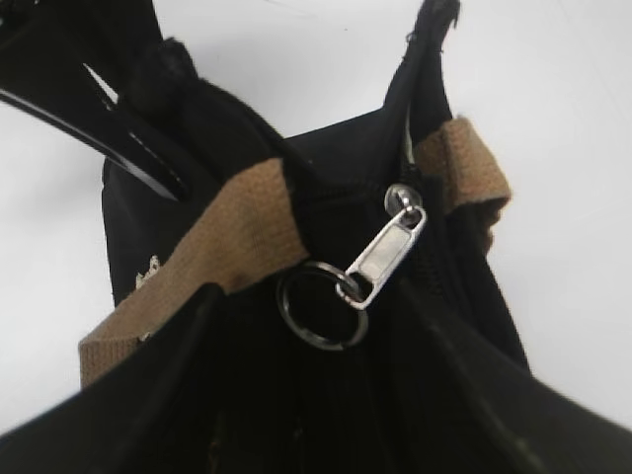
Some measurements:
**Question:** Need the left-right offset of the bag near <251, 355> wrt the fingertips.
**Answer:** left: 1.6 cm

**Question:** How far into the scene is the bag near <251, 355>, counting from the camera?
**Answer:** roughly 12.1 cm

